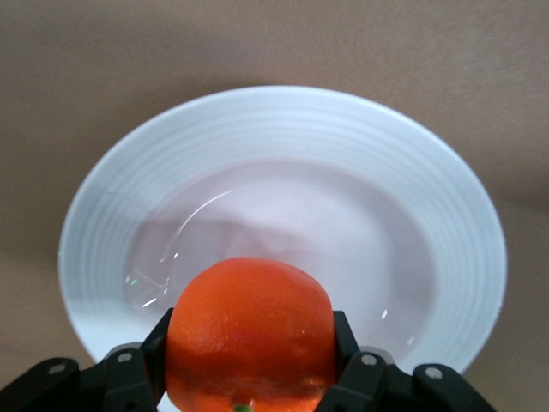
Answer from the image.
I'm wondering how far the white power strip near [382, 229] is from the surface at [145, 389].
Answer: white power strip not visible
